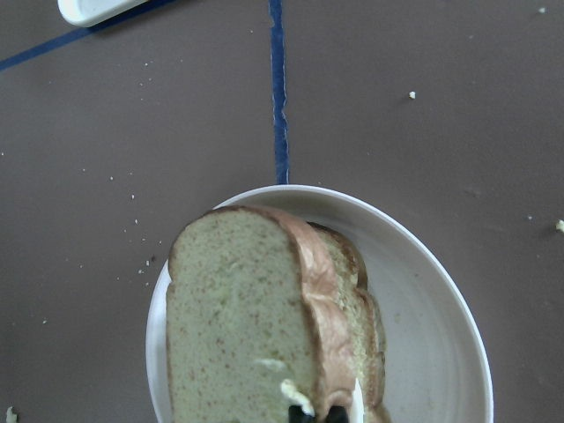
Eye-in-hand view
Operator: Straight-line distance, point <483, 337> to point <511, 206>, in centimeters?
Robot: ~6.6 centimeters
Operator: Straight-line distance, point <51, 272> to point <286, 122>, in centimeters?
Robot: ~25.3 centimeters
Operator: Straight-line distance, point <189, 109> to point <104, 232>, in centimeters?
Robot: ~12.3 centimeters
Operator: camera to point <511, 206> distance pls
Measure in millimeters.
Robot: ~198 millimeters
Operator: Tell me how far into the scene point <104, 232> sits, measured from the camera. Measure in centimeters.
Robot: ~32.7 centimeters
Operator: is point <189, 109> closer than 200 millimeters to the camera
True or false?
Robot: false
